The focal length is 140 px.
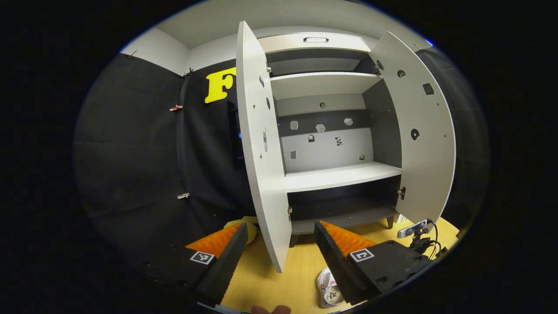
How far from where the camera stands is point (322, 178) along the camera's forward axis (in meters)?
0.539

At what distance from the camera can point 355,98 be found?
2.083ft

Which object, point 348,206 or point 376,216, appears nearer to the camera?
point 376,216

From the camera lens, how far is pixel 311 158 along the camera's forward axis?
0.714 metres

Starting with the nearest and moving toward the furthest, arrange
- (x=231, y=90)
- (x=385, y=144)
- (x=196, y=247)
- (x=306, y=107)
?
(x=196, y=247), (x=385, y=144), (x=306, y=107), (x=231, y=90)

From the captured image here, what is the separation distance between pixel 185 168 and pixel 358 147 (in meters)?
1.100

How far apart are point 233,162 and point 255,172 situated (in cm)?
74.7

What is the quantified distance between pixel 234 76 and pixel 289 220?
1087 mm

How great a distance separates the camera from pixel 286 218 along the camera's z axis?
1.276 ft

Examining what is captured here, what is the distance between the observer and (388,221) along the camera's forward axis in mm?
430

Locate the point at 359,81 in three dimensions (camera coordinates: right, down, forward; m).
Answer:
(0.353, -0.381, 0.443)

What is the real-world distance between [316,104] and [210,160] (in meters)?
0.764

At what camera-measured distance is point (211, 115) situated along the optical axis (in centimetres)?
86.5

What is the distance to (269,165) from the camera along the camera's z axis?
285 mm

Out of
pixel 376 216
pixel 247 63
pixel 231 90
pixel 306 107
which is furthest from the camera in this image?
pixel 231 90

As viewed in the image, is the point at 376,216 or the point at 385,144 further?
the point at 385,144

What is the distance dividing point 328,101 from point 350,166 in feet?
1.343

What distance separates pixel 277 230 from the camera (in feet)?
0.903

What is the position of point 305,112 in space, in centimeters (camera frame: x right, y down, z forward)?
(14.4, -27.5, 68.7)

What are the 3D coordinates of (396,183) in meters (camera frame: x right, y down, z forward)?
(0.492, 0.118, 0.414)

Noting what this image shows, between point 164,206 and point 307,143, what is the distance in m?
0.947

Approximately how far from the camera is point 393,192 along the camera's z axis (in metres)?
0.434

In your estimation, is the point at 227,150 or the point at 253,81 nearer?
the point at 253,81
